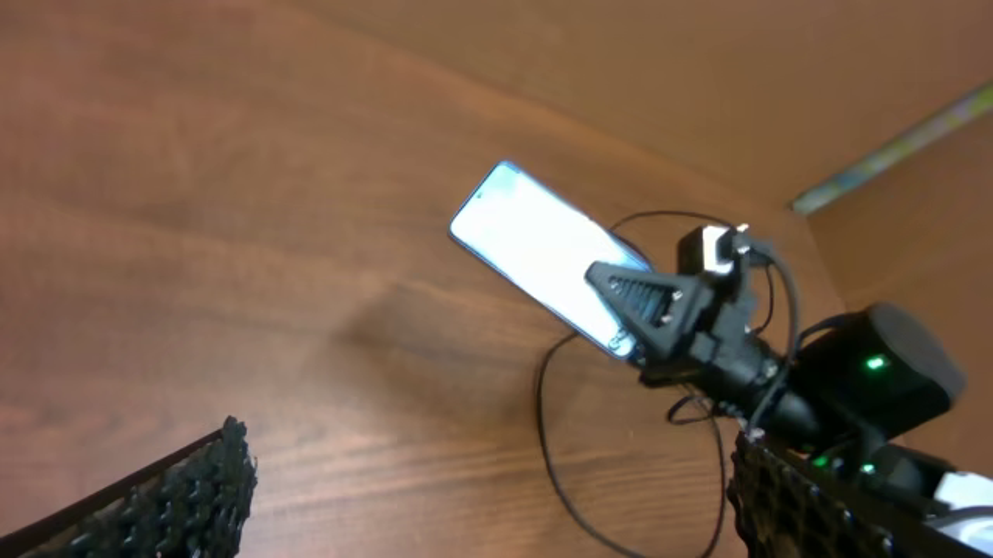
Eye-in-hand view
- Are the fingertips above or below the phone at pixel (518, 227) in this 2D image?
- The fingertips appear below the phone at pixel (518, 227) in the 2D image.
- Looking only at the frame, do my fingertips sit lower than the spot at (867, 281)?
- Yes.
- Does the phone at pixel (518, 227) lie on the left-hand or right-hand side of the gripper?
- Right, I think.
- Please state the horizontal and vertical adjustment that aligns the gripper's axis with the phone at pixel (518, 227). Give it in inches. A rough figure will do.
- It's 1 in right and 2 in down.
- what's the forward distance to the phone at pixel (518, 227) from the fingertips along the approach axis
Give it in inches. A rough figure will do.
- That'd be 11 in.
